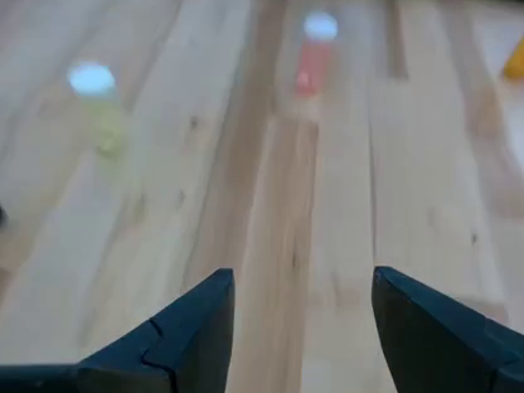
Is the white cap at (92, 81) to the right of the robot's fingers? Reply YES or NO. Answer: NO
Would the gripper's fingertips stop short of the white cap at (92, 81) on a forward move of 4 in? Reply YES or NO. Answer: YES
